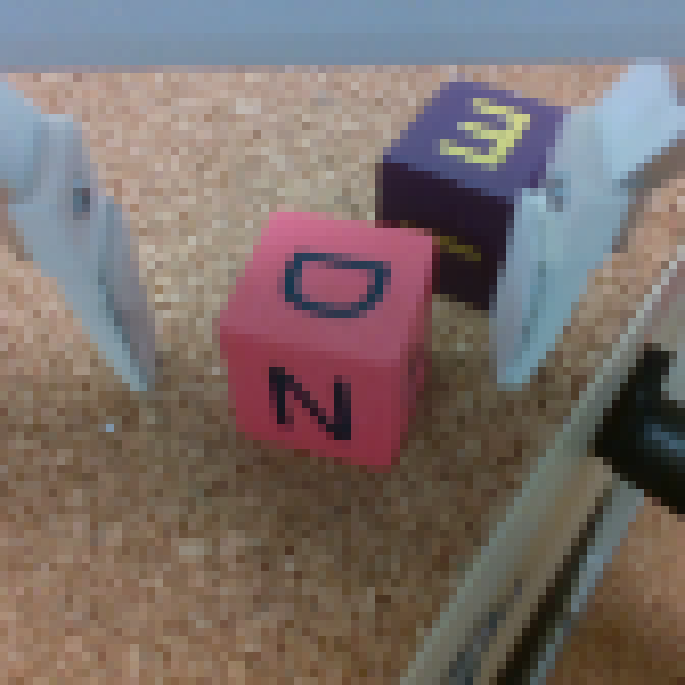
<question>Any cork worktop in view?</question>
<answer>Yes.</answer>
<question>Looking at this photo, what's the depth of point (379, 126)?</question>
<answer>24.9 cm.</answer>
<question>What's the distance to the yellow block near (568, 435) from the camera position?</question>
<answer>No yellow block in view.</answer>
